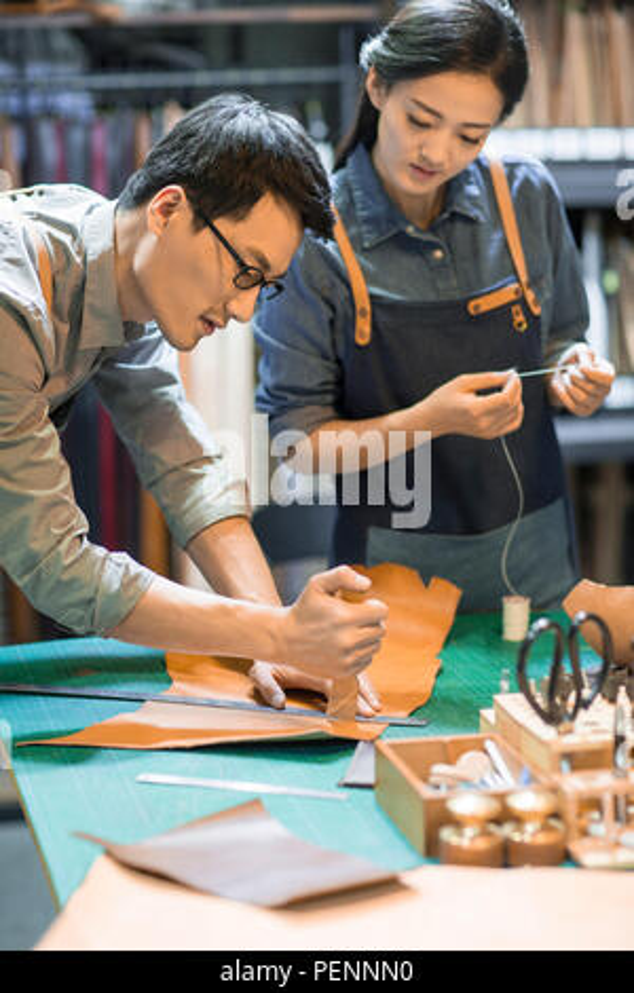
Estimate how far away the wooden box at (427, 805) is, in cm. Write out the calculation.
Edge pixels: (374, 765), (523, 765)
Physical size ≈ 13.5 cm
Size in the image = 523 - 374 = 149 px
Focal length ≈ 2070 px
Depth = focal length × physical size / size in the image = 2070 × 13.5 / 149 = 187.6 cm
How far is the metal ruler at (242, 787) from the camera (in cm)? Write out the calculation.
Edge pixels: (136, 777), (347, 796)
Physical size ≈ 19.9 cm
Size in the image = √((347 - 136)² + (796 - 777)²) = 212 px
Depth = focal length × physical size / size in the image = 2070 × 19.9 / 212 = 194.3 cm
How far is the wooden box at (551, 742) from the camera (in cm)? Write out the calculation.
Edge pixels: (481, 727), (613, 737)
Physical size ≈ 12.0 cm
Size in the image = √((613 - 481)² + (737 - 727)²) = 132 px
Depth = focal length × physical size / size in the image = 2070 × 12.0 / 132 = 188.2 cm
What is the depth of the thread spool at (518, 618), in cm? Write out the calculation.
Edge pixels: (516, 594), (516, 643)
Physical size ≈ 5.5 cm
Size in the image = 643 - 594 = 49 px
Depth = focal length × physical size / size in the image = 2070 × 5.5 / 49 = 232.3 cm
